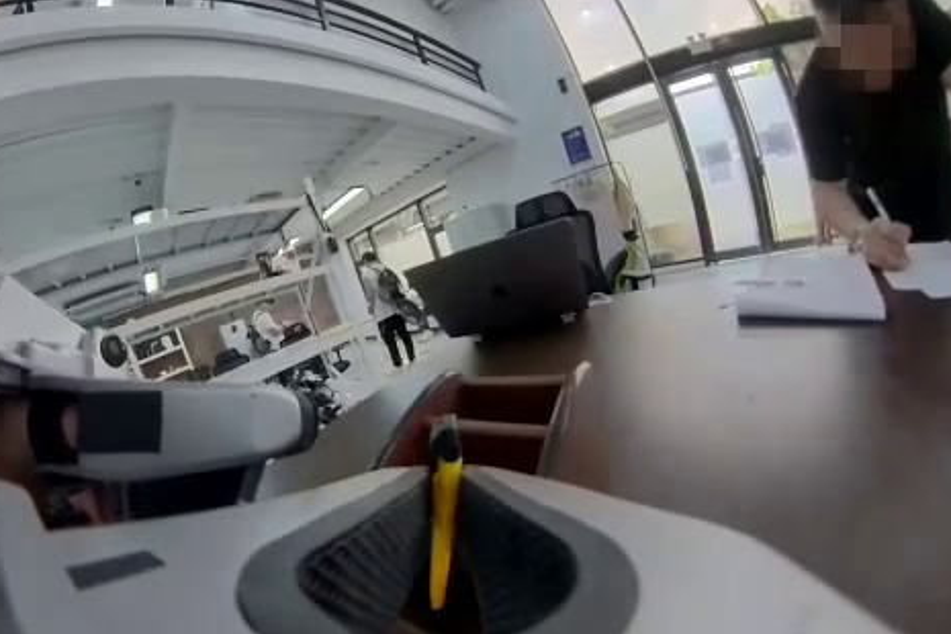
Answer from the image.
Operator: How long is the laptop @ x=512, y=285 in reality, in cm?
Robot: 29.2 centimeters
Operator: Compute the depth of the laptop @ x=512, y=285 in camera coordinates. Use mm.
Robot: 534 millimeters
